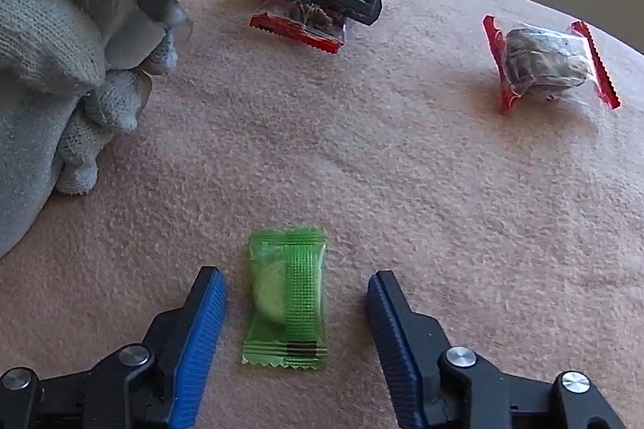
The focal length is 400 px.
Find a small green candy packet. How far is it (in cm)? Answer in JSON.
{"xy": [289, 298], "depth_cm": 11.7}
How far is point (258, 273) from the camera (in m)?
0.122
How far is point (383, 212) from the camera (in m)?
0.142
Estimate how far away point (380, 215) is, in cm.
14.1
